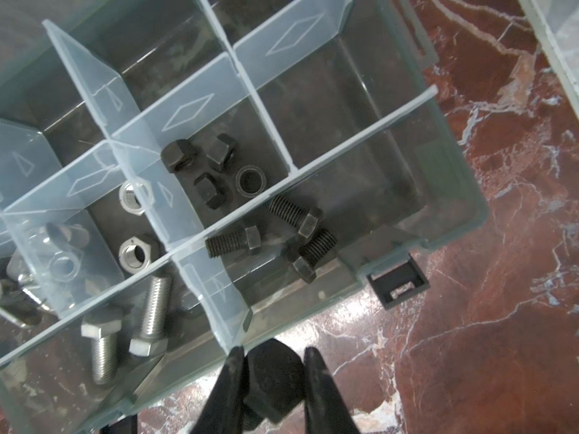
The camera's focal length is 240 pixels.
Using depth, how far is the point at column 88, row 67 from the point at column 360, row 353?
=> About 24.7cm, straight-line.
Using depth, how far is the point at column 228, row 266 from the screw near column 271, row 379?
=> About 10.8cm, straight-line.
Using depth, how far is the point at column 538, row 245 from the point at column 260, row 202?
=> About 19.5cm, straight-line.
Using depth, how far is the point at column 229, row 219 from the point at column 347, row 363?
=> About 14.2cm, straight-line.
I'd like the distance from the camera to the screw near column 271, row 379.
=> Roughly 7.8cm.
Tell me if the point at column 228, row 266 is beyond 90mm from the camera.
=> Yes.
